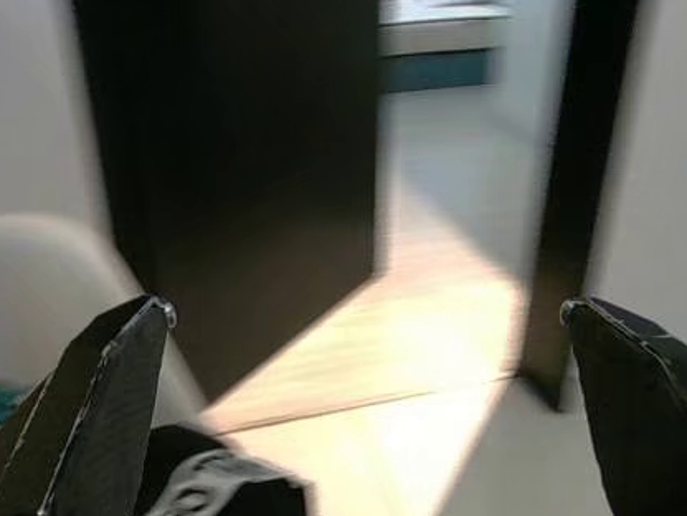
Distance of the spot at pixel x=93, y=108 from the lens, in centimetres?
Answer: 82.6 centimetres
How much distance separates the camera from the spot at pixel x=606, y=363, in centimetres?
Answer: 9.8 centimetres
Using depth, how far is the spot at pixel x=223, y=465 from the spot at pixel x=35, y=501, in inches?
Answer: 10.8 inches
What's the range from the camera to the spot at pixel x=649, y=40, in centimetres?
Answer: 96.7 centimetres
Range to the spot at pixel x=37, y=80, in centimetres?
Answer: 78.9 centimetres
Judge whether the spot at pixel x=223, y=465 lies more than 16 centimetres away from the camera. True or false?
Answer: True
